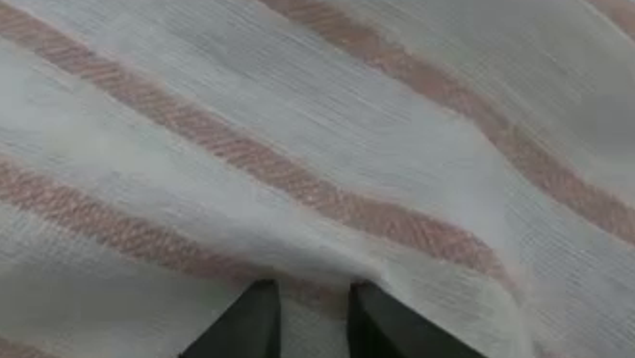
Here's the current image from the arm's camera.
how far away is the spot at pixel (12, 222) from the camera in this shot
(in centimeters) Around 10.6 centimeters.
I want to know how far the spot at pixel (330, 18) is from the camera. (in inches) The spot at pixel (330, 18) sits about 4.9 inches away.
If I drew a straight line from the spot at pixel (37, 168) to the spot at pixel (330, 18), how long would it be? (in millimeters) About 63 millimeters apart.
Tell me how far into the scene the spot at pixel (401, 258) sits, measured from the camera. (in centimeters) Around 11.6 centimeters.
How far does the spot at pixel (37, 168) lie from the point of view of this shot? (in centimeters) About 10.9 centimeters.
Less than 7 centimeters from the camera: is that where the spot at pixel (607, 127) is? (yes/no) No.
